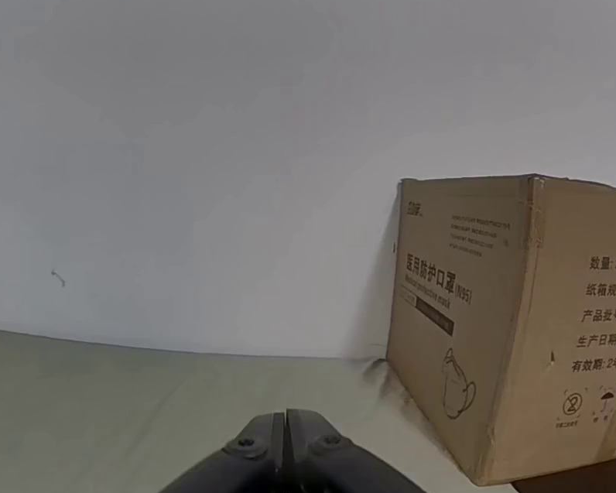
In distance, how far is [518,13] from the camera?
1121 mm

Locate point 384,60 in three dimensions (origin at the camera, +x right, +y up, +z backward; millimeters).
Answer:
(209, 499, -1108)

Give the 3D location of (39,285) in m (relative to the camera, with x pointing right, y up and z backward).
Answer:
(-0.749, -0.115, -1.077)

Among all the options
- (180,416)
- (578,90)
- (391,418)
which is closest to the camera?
(180,416)

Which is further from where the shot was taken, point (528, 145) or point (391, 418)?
point (528, 145)

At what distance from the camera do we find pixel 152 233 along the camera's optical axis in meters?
1.101

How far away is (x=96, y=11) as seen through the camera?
3.278 ft

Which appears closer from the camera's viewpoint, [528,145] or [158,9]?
[158,9]

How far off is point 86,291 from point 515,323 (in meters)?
1.036

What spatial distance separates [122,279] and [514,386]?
0.959m

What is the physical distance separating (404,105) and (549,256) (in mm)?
688

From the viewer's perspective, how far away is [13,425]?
628 mm

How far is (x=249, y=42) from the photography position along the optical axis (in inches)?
41.87

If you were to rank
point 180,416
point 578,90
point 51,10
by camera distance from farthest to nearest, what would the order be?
1. point 578,90
2. point 51,10
3. point 180,416

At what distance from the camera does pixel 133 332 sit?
1.125 meters

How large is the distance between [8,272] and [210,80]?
2.575 feet

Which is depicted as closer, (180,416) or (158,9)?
(180,416)

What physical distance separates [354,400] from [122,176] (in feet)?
2.612

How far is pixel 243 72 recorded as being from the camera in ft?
3.521

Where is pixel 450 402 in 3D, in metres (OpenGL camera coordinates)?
(0.268, -0.293, -0.769)

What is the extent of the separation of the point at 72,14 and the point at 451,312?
1.216 m

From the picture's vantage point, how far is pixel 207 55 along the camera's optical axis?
1.056m

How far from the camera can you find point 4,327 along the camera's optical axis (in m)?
1.072
